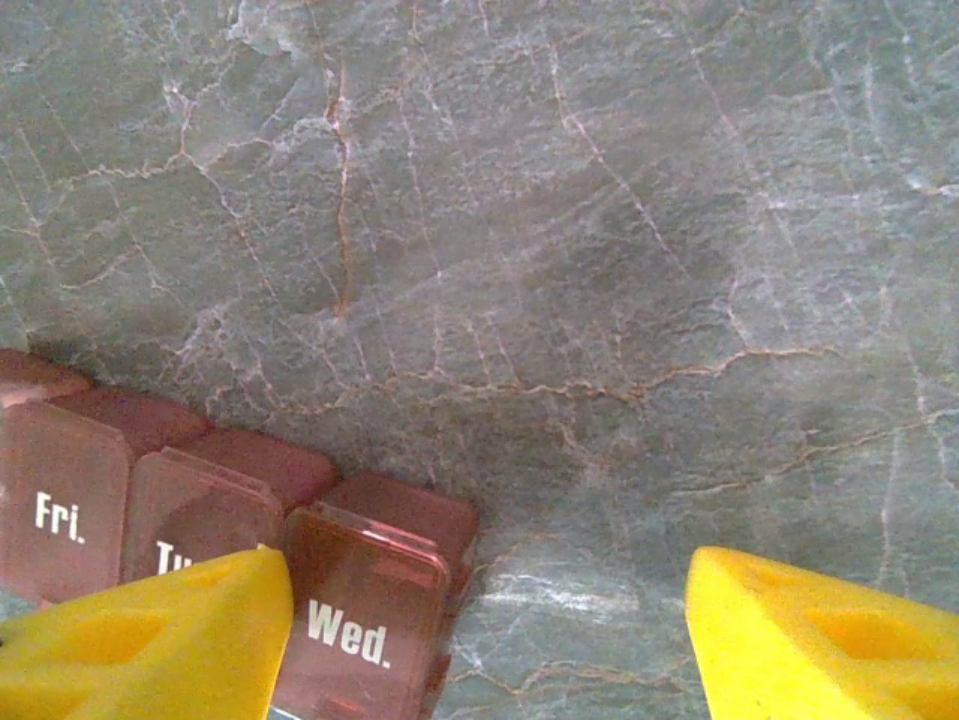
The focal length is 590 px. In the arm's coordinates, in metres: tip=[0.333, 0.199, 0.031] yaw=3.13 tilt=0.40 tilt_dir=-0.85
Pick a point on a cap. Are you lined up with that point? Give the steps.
Cap: at (215, 495)
Where the gripper would land: (487, 575)
Offset right in the picture ≈ -0.043 m
Offset up in the picture ≈ 0.013 m
Picture right, in the arm's axes = (cos(yaw), sin(yaw)) = (cos(3.13), sin(3.13)) = (-1.000, 0.012)
Picture up, in the arm's axes = (-sin(yaw), cos(yaw)) = (-0.012, -1.000)
Move = offset right · picture right + offset up · picture up = -0.043 · (-1.000, 0.012) + 0.013 · (-0.012, -1.000) = (0.043, -0.014) m
Target = tip + move = (0.333, 0.199) + (0.043, -0.014) = (0.376, 0.185) m
Length of the move = √(0.043² + (-0.014)²) = 0.045 m
Lined up (within 0.02 m)? 0.045 ≥ 0.02, so no
